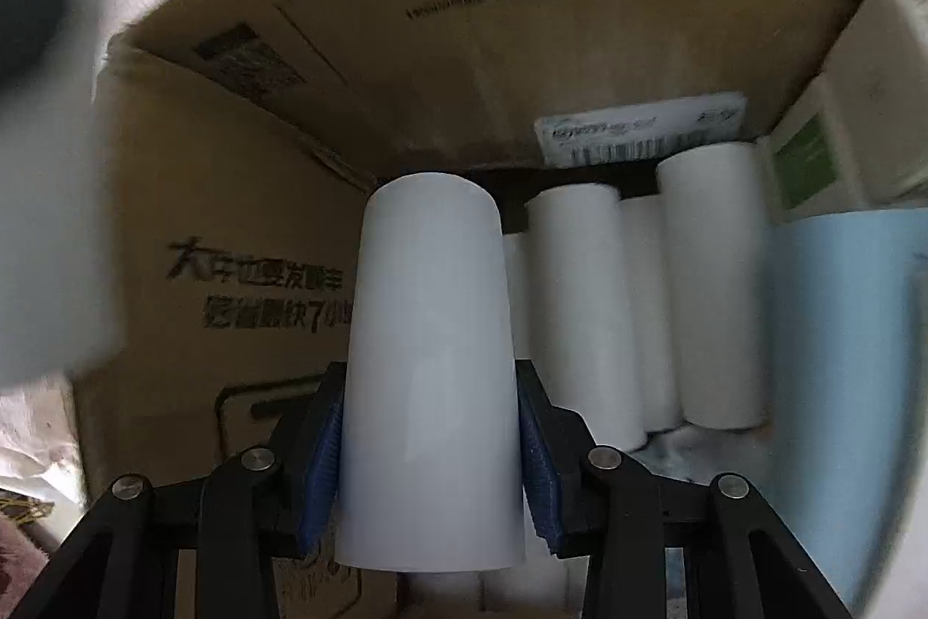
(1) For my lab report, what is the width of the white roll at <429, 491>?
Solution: Just about 3.9 cm.
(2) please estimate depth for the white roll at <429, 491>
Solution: That's 8.1 cm.
